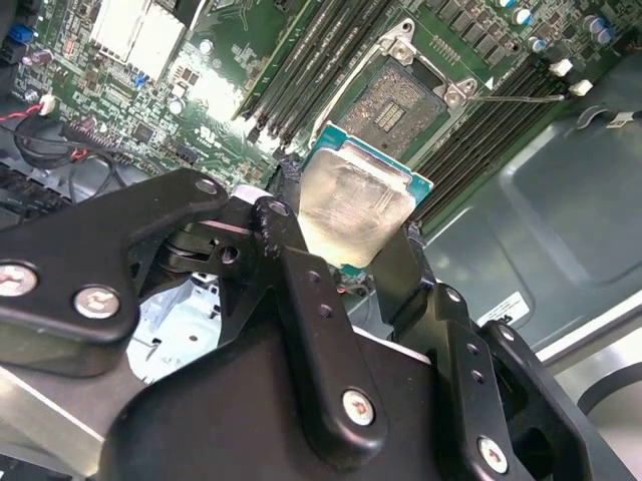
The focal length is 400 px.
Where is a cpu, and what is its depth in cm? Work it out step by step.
Position in the image: (356, 200)
Opposite edges: (301, 175), (395, 231)
Size in the image = √((395 - 301)² + (231 - 175)²) = 109 px
Actual size ≈ 4.1 cm
Depth = focal length · actual size / size in the image = 400 · 4.1 / 109 = 15.0 cm
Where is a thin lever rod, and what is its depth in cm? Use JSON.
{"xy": [522, 99], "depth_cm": 25.8}
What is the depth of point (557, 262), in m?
0.21
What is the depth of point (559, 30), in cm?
23.7
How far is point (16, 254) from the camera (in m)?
0.06
